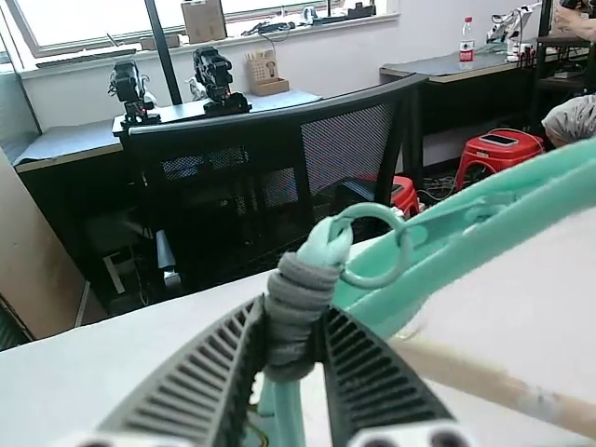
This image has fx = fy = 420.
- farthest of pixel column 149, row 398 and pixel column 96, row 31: pixel column 96, row 31
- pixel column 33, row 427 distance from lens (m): 0.393
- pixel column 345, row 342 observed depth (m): 0.103
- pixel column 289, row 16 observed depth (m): 2.162
